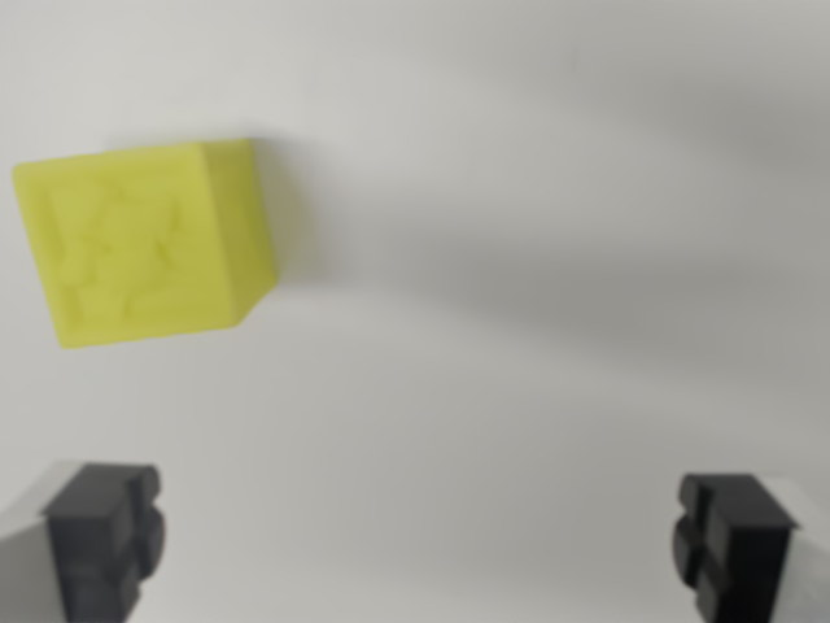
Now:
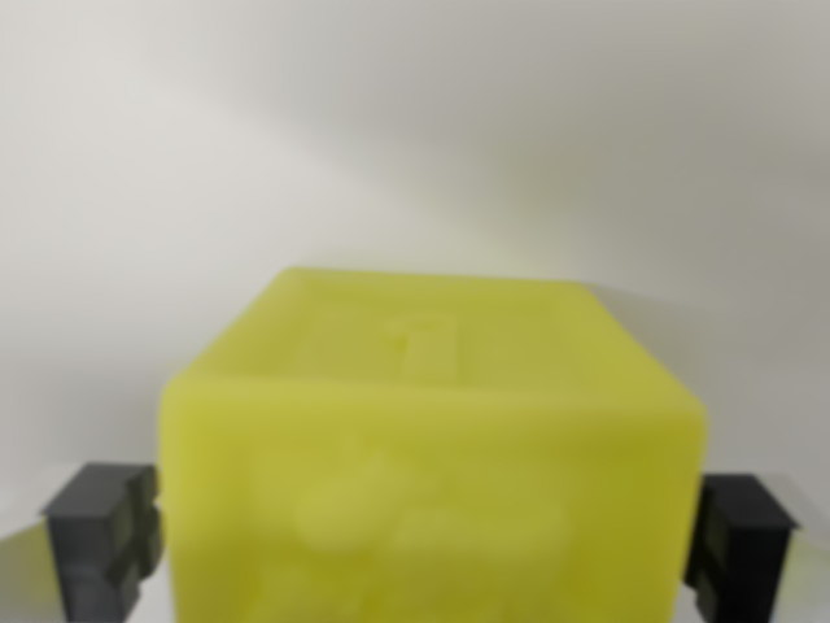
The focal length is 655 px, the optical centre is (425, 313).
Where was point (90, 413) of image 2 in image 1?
[23, 250]
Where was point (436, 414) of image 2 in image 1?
[106, 166]
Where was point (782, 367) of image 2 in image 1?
[357, 167]
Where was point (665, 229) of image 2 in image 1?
[277, 105]
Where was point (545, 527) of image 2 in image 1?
[160, 205]
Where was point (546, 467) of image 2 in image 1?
[152, 180]
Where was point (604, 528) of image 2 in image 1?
[182, 202]
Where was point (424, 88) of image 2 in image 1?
[143, 56]
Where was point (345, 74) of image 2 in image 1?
[105, 56]
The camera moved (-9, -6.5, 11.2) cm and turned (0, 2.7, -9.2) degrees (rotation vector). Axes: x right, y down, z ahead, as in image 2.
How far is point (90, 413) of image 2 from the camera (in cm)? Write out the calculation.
In image 1: (23, 250)
Lens distortion: small
Corrected for the turn = (23, 250) rotated by (0, -2.7, 9.2) degrees = (-5, 180)
Parallax in y = 180 − 413 = -233 px
Pixels from centre = 180 − 313 = -133 px
Depth = (focal length × move down − pixels from centre × move ahead) / parallax = (655 × (-6.5) − (-133) × 11.2) / (-233) = (-4257.5 − (-1489.6)) / (-233) = -2767.9 / (-233) = 11.9 cm
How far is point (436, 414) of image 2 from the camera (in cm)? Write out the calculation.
In image 1: (106, 166)
Lens distortion: small
Corrected for the turn = (106, 166) rotated by (0, -2.7, 9.2) degrees = (96, 110)
Parallax in x = 96 − 436 = -340 px
Pixels from centre = 96 − 425 = -329 px
Depth = (focal length × move right − pixels from centre × move ahead) / parallax = (655 × (-9) − (-329) × 11.2) / (-340) = (-5895 − (-3684.8)) / (-340) = -2210.2 / (-340) = 6.5 cm
